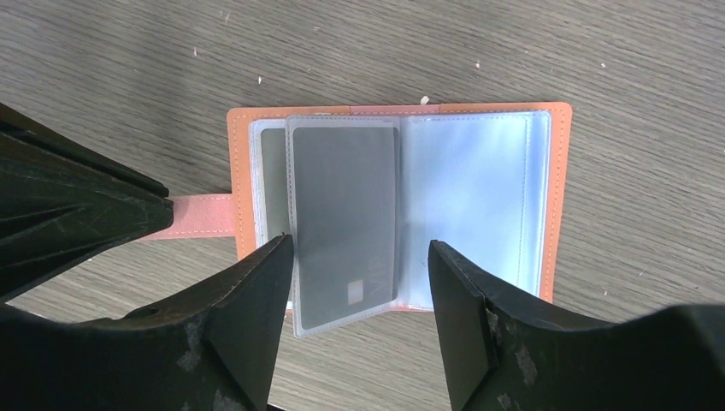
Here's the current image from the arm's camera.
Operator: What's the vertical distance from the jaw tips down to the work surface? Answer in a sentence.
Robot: The drop is 0.042 m.
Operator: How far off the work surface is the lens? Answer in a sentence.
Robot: The camera is at 0.184 m.
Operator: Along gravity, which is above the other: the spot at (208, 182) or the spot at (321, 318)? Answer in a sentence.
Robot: It's the spot at (321, 318).
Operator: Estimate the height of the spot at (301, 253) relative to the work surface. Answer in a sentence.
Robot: It's 0.042 m up.
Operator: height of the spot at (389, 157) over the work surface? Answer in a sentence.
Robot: It's 0.016 m up.
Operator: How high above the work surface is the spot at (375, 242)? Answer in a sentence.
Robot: Its height is 0.020 m.
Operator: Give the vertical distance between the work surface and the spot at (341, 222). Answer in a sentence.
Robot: Its height is 0.030 m.
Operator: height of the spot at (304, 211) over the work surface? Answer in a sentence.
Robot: Its height is 0.040 m.
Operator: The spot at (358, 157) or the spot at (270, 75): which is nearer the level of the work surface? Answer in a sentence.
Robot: The spot at (270, 75) is lower.
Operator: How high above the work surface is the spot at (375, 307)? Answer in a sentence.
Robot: It's 0.019 m up.
